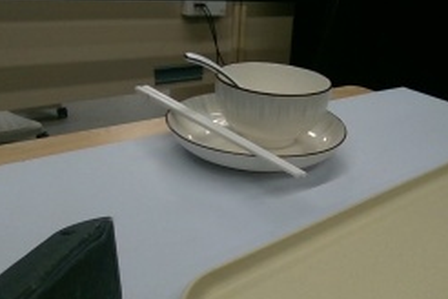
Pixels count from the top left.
<question>To crop this photo so the spoon located at (193, 57) is cut out but the chopstick located at (272, 157) stays in, which side should be trimmed: right or left?
(a) right (b) left</question>
<answer>(b)</answer>
<question>If the picture were mirrored top-to-bottom, would the chopstick located at (272, 157) then sit nearer the top edge than the spoon located at (193, 57)?
(a) no (b) yes</question>
<answer>(b)</answer>
<question>Cropping slivers off the image's lower edge, which object is lost sooner, the chopstick located at (272, 157) or the spoon located at (193, 57)?
(a) the spoon (b) the chopstick</question>
<answer>(b)</answer>
